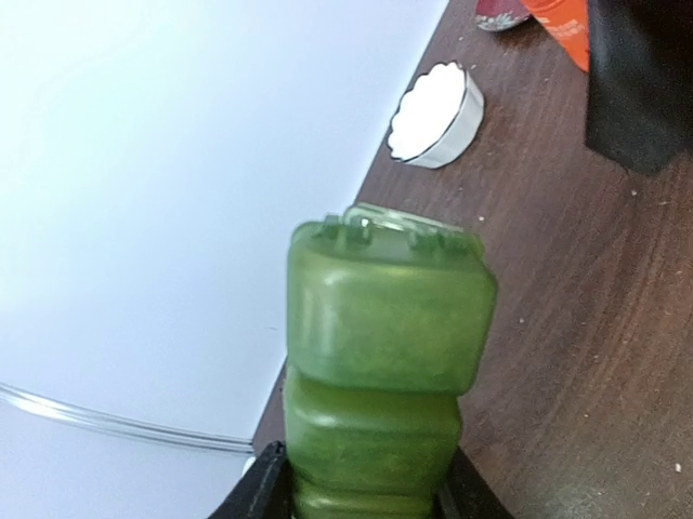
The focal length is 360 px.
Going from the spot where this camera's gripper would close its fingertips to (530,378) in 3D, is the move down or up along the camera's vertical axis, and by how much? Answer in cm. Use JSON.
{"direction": "down", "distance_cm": 2.7}

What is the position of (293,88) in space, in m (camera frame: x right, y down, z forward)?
(-0.099, -0.288, 0.523)

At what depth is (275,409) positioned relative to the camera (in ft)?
2.111

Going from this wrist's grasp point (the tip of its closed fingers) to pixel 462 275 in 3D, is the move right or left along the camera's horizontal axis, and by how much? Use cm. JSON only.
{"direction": "right", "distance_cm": 1.7}

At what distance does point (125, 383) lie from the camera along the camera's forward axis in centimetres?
59.5

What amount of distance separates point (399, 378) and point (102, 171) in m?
0.596

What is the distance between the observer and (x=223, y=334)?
0.633 m

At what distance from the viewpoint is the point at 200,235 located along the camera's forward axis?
55.8cm

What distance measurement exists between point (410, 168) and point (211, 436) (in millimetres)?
676

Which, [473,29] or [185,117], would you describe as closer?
[473,29]

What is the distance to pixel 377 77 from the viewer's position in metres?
0.557

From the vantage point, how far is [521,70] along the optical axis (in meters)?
0.327

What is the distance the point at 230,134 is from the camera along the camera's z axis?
0.518m

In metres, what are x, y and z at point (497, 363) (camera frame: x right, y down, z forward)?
(0.114, 0.075, 0.273)

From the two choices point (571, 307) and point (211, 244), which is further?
point (211, 244)

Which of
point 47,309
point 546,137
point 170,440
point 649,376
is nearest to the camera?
point 649,376

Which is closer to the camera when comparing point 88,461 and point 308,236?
point 308,236

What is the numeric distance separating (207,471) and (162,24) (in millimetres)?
823

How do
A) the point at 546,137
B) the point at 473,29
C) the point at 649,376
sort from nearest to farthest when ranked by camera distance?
the point at 649,376, the point at 546,137, the point at 473,29

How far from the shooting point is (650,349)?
17.0 centimetres

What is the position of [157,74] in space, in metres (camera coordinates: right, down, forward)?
(-0.301, -0.298, 0.442)

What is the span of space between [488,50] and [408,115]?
139 millimetres

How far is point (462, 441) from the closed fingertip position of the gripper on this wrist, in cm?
22.1

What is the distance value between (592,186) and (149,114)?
0.572 metres

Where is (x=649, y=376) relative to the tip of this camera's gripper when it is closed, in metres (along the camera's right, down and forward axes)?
(0.176, 0.011, 0.072)

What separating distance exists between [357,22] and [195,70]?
0.274 m

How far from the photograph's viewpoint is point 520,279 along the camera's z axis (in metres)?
0.276
